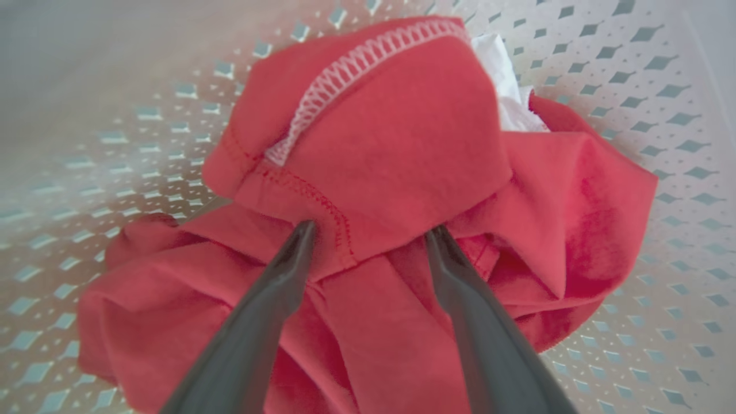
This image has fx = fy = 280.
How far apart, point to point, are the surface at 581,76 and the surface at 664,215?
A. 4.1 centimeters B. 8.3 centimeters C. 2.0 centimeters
B
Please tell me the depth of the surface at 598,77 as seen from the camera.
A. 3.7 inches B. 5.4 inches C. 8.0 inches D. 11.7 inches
B
